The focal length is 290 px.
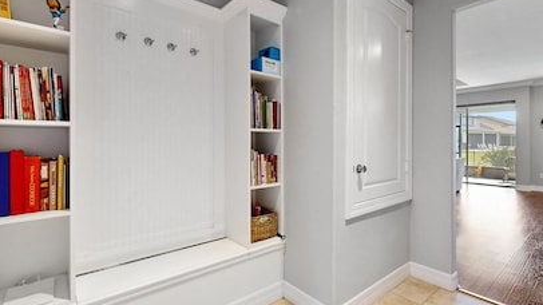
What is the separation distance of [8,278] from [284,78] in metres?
1.93

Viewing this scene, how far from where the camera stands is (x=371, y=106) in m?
2.04

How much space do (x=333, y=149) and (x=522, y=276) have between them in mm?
2174

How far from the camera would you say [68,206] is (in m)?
1.51

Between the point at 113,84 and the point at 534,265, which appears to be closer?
the point at 113,84

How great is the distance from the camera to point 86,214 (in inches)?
71.0

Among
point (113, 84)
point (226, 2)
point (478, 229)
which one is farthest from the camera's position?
point (478, 229)

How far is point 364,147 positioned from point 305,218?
64 centimetres

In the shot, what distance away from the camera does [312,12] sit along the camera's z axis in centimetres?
193

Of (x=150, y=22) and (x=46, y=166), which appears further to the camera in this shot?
(x=150, y=22)

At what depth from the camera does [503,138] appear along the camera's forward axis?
24.1 ft

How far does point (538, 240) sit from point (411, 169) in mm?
2347

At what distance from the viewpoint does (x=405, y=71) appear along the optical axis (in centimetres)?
231

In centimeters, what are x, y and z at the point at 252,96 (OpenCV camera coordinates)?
(-12, -40, 207)

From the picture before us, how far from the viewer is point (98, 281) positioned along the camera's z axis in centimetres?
171

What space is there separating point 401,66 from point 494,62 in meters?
4.03

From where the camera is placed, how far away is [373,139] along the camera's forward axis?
2074 millimetres

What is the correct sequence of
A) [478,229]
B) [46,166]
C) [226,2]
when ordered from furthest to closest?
[478,229] > [226,2] > [46,166]

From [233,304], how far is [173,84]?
1.51 m

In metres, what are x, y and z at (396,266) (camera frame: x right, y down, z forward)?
(1.05, 0.93, 2.36)

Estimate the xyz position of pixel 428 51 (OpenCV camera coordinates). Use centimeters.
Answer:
(131, -84, 227)

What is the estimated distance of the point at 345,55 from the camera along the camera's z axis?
1.82 meters

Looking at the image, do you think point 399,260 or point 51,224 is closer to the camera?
point 51,224
